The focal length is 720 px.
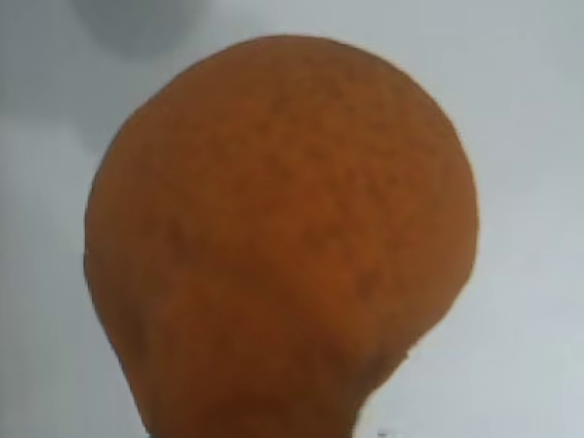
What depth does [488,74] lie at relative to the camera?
329mm

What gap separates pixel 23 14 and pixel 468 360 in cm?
26.4

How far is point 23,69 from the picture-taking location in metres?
0.344

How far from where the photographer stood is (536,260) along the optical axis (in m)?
0.329

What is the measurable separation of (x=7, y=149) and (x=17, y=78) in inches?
1.36

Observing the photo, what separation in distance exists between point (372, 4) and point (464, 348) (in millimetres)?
161

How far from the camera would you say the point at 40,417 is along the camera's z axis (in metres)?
0.345

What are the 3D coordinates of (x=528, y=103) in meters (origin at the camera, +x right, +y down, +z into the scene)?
(0.103, -0.051, 0.328)

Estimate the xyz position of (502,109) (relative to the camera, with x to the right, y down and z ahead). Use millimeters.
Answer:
(93, -49, 329)

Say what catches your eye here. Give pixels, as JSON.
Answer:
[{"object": "orange", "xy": [282, 274]}]

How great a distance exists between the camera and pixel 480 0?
1.079ft

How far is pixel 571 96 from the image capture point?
327mm

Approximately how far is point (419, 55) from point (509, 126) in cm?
5.1

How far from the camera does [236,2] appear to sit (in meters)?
0.337

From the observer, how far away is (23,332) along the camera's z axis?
0.345m
